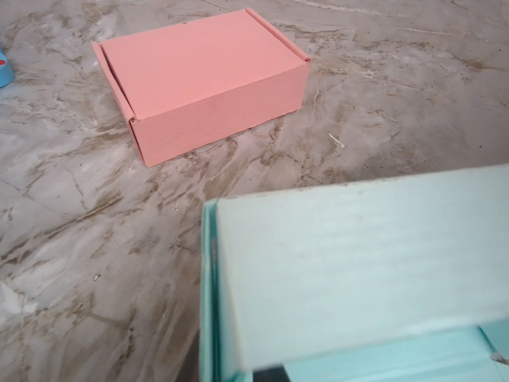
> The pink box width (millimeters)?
108
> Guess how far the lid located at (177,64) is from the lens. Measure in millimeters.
207
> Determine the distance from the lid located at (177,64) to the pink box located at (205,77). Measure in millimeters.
28
